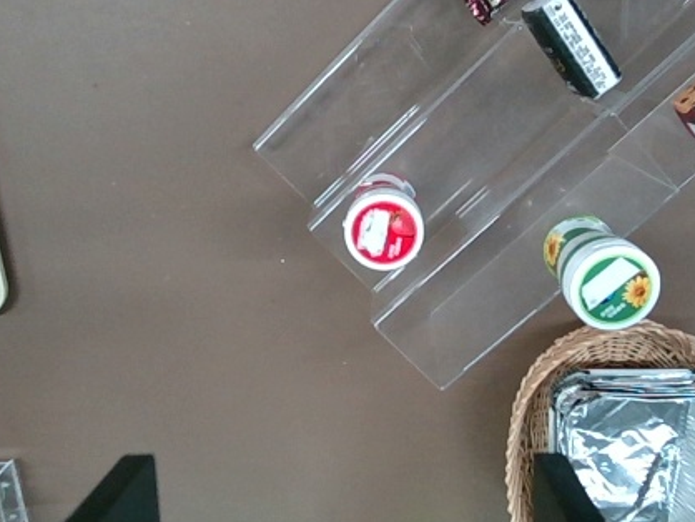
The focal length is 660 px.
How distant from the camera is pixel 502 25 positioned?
1.757 ft

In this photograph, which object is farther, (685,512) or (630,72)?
(685,512)

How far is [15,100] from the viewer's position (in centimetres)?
59.2

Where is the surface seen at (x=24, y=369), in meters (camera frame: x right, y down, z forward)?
(-0.318, 0.107, 0.683)

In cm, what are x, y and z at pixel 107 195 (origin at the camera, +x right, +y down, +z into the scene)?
(-21.8, -6.0, 61.6)

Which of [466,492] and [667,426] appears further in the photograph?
[466,492]

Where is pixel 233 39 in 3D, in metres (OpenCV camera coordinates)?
(-0.097, -0.190, 0.564)

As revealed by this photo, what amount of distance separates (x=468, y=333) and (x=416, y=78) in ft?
0.73

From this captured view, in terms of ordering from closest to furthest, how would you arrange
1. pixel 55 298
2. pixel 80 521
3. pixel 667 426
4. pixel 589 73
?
pixel 80 521
pixel 589 73
pixel 667 426
pixel 55 298

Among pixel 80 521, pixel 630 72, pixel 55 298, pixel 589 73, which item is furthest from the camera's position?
pixel 55 298

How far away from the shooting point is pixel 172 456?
702mm

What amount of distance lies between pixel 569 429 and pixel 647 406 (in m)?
0.07

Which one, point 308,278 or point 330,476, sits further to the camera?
point 330,476

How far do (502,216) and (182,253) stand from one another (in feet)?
0.98

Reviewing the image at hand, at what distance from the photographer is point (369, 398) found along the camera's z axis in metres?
0.67

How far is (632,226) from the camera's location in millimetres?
477

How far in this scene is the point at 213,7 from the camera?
0.56m

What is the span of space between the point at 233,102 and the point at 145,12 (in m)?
0.10

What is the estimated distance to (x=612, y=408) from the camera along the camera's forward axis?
0.59 metres

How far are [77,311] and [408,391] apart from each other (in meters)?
0.33

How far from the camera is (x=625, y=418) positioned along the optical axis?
0.59 metres

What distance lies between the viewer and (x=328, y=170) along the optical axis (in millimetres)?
594

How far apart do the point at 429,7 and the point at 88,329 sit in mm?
440
